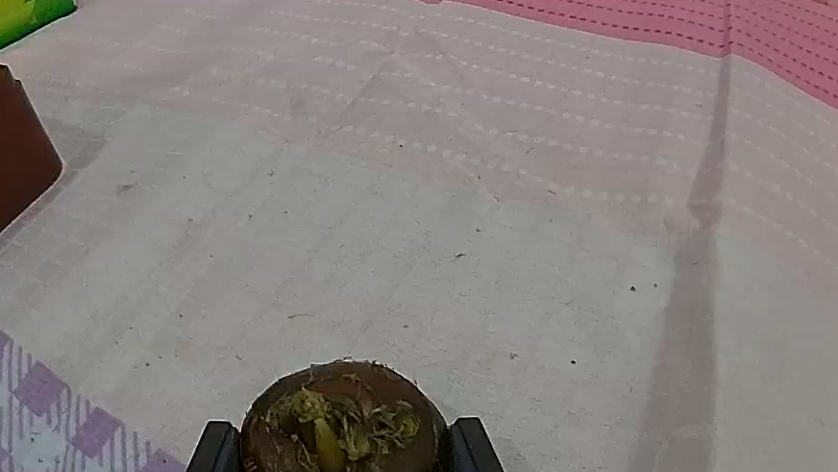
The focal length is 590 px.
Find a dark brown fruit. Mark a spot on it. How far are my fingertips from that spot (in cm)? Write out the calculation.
Where the fingertips would meet: at (345, 451), depth ≈ 12.9 cm
Dark brown fruit: at (342, 441), depth ≈ 10.5 cm
Ahead = object depth − fingertip depth = 10.5 − 12.9 = -2.4 cm
Right of the fingertips ≈ -0.1 cm
Down from the fingertips ≈ -0.9 cm
Total distance = √(ahead² + right² + down²) = √((-2.4)² + (-0.1)² + (-0.9)²) = 2.6 cm
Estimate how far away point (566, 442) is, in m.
0.12
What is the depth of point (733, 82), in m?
0.19
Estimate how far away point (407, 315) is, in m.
0.15
